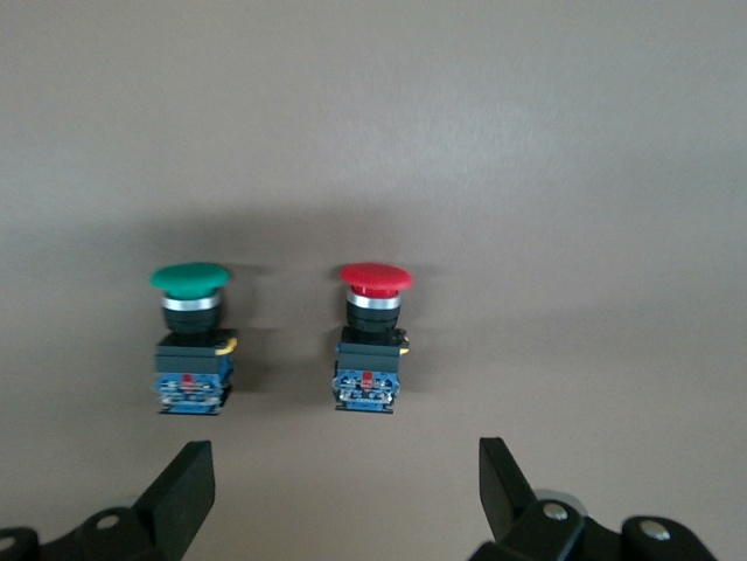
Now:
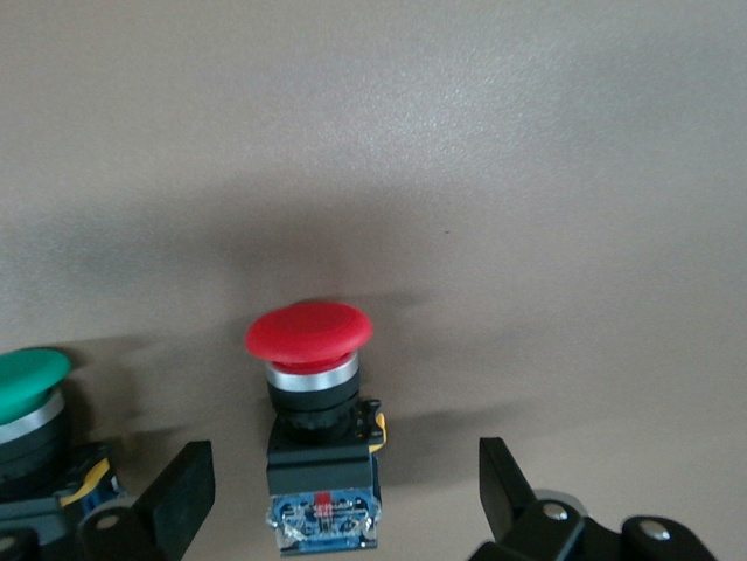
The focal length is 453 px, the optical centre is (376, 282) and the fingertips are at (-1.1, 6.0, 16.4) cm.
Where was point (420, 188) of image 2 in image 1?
[451, 207]
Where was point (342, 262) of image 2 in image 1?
[398, 242]
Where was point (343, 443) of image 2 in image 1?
[385, 344]
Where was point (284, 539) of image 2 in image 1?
[339, 399]
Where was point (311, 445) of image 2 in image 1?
[365, 342]
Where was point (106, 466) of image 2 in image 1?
[234, 342]
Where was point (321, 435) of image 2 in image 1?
[373, 337]
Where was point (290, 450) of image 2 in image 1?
[352, 343]
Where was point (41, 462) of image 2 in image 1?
[206, 328]
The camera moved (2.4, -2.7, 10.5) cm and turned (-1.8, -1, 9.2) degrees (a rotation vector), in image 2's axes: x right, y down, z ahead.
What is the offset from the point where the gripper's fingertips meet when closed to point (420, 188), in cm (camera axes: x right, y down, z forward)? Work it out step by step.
In image 1: (451, 207)
Lens distortion: small
Corrected for the turn = (451, 207) rotated by (1.8, 1, -9.2) degrees = (445, 180)
Parallax in x = 445 − 420 = 25 px
Pixels from centre = 445 − 376 = 69 px
Depth = (focal length × move right − pixels from centre × move ahead) / parallax = (453 × 2.4 − 69 × 10.5) / 25 = (1087.2 − 724.5) / 25 = 362.7 / 25 = 14.5 cm
Right of the camera = (x − centre x) × depth / focal length = (420 − 376) × 14.5 / 453 = 1.4 cm
Down from the camera = (y − centre y) × depth / focal length = (188 − 282) × 14.5 / 453 = -3.0 cm
From the fingertips = (right, down, depth) − fingertips = (1.4, -3.0, 14.5) − (-1.1, 6.0, 16.4) = (2.5, -9.0, -1.9) cm
Would closing now pinch that exact spot? no
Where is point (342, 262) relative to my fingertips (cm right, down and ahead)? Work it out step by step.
In image 1: (398, 242)
Lens distortion: small
Corrected for the turn = (398, 242) rotated by (1.8, 1, -9.2) degrees = (398, 224)
Parallax in x = 398 − 342 = 56 px
Pixels from centre = 398 − 376 = 22 px
Depth = (focal length × move right − pixels from centre × move ahead) / parallax = (453 × 2.4 − 22 × 10.5) / 56 = (1087.2 − 231) / 56 = 856.2 / 56 = 15.3 cm
Right of the camera = (x − centre x) × depth / focal length = (342 − 376) × 15.3 / 453 = -1.1 cm
Down from the camera = (y − centre y) × depth / focal length = (262 − 282) × 15.3 / 453 = -0.7 cm
From the fingertips = (right, down, depth) − fingertips = (-1.1, -0.7, 15.3) − (-1.1, 6.0, 16.4) = (0.0, -6.7, -1.1) cm
Would closing now pinch that exact spot? no
